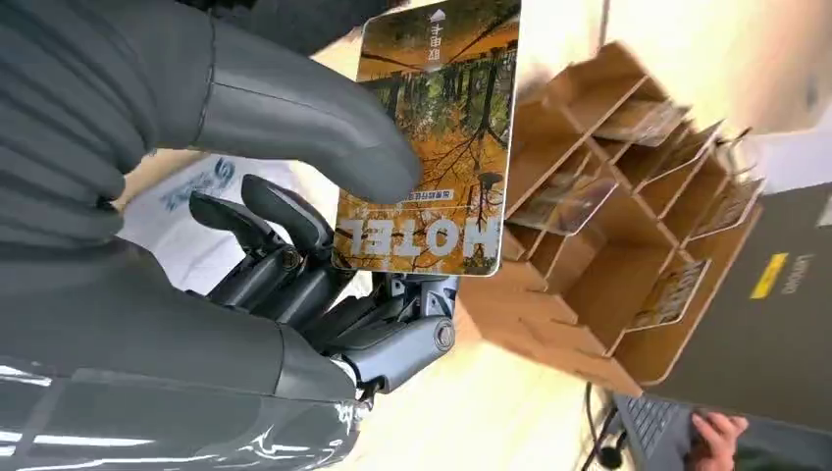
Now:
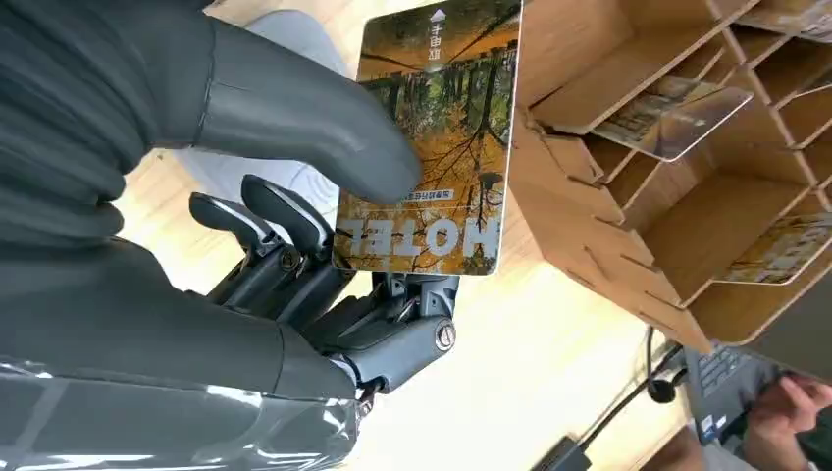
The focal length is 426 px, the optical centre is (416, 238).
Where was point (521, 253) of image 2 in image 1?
[466, 331]
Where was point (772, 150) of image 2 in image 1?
[641, 224]
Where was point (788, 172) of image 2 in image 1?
[656, 239]
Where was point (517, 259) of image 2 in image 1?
[463, 338]
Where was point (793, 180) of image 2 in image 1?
[661, 244]
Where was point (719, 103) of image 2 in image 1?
[597, 190]
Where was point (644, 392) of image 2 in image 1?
[594, 461]
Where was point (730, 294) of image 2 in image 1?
[642, 343]
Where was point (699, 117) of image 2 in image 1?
[585, 200]
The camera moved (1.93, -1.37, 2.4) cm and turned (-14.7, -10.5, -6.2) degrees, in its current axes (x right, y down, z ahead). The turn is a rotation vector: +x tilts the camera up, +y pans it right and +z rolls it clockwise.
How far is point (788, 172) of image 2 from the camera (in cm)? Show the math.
In image 1: (656, 239)
Lens distortion: small
Without the rotation = (656, 239) rotated by (14.7, 10.5, 6.2) degrees = (786, 155)
Disparity in y = 155 − 172 = -17 px
Pixels from centre = 155 − 238 = -83 px
Depth = (focal length × move down − pixels from centre × move ahead) ÷ disparity = (426 × (-1.37) − (-83) × 2.4) ÷ (-17) = (-583.62 − (-199.2)) ÷ (-17) = -384.42 ÷ (-17) = 22.6 cm
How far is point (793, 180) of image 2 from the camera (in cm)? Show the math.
In image 1: (661, 244)
Lens distortion: small
Without the rotation = (661, 244) rotated by (14.7, 10.5, 6.2) degrees = (790, 162)
Disparity in y = 162 − 180 = -18 px
Pixels from centre = 162 − 238 = -76 px
Depth = (focal length × move down − pixels from centre × move ahead) ÷ disparity = (426 × (-1.37) − (-76) × 2.4) ÷ (-18) = (-583.62 − (-182.4)) ÷ (-18) = -401.22 ÷ (-18) = 22.3 cm
